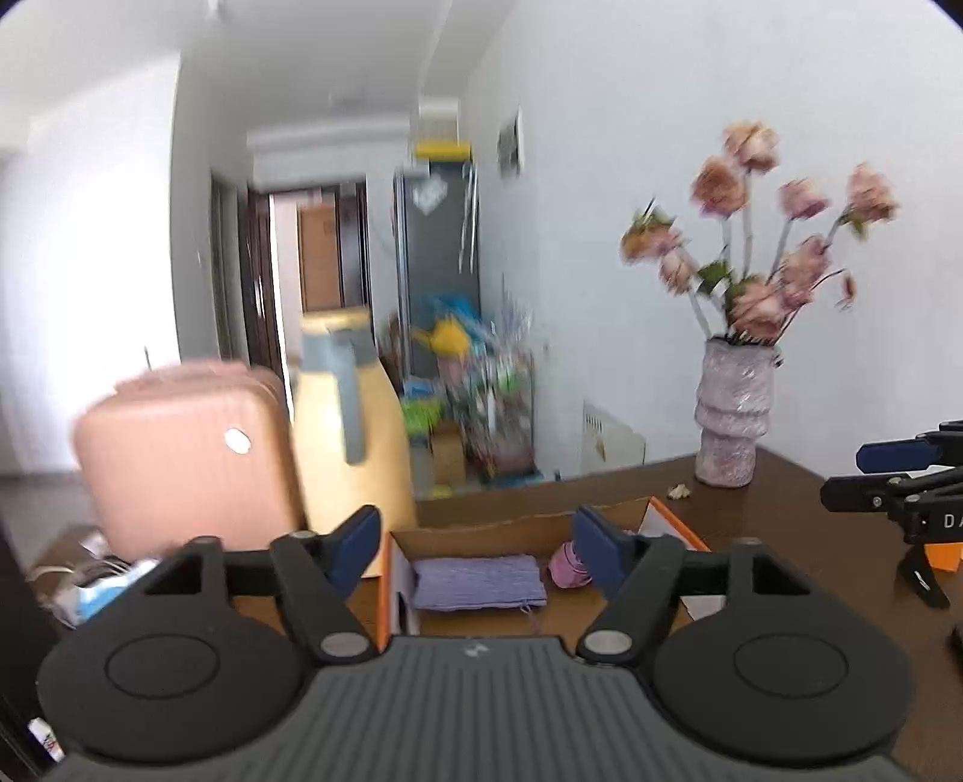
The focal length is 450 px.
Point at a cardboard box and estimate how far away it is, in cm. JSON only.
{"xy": [446, 435], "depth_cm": 229.5}
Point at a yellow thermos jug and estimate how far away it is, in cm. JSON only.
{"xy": [349, 421], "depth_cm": 41.1}
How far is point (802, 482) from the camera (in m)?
0.636
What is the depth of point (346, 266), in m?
4.332
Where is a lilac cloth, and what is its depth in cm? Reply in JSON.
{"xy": [506, 582], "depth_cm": 44.4}
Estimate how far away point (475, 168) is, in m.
2.719
